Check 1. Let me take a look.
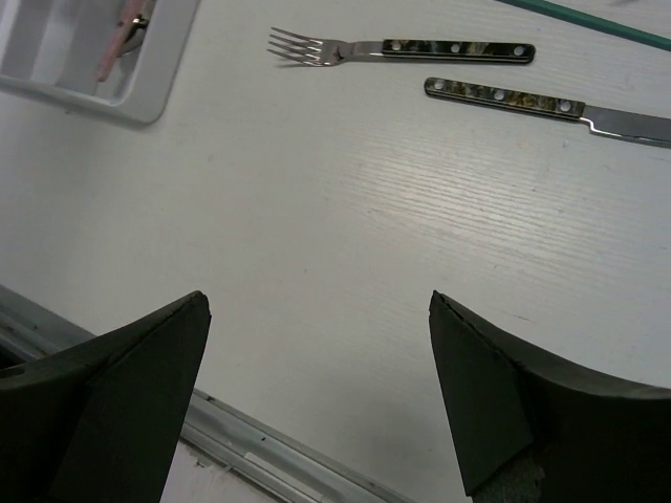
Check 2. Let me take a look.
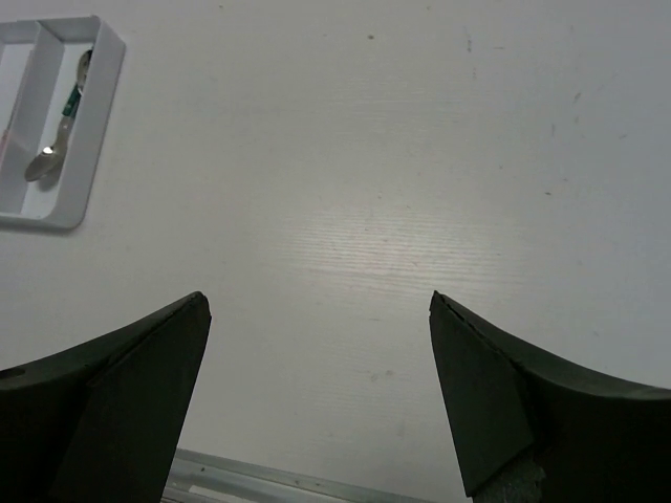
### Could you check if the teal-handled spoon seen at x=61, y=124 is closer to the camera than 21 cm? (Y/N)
N

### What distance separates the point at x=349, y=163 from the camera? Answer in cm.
44.8

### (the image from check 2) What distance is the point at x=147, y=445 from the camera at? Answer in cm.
10.1

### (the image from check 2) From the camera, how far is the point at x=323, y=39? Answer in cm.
48.7

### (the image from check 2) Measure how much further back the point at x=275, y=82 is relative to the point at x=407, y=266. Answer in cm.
7.4

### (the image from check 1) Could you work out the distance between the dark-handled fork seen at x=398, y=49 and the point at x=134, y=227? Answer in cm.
29.6

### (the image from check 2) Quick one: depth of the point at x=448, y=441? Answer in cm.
37.4

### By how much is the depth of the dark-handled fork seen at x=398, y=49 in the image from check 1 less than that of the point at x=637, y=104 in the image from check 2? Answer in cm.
7.7

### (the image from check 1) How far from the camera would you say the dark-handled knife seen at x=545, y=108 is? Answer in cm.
29.3

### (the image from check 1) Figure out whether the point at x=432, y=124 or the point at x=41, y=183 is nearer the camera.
point at x=432, y=124

